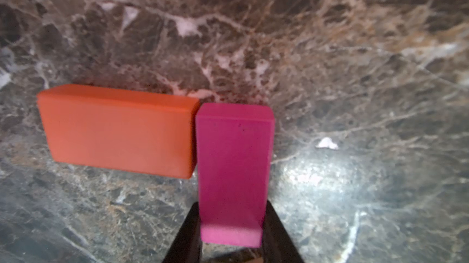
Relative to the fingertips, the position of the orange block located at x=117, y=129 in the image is higher.
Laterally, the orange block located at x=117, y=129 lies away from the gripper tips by 44 mm to the left.
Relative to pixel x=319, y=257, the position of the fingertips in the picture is higher.
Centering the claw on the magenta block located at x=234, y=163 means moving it 1 mm to the right and 38 mm up.
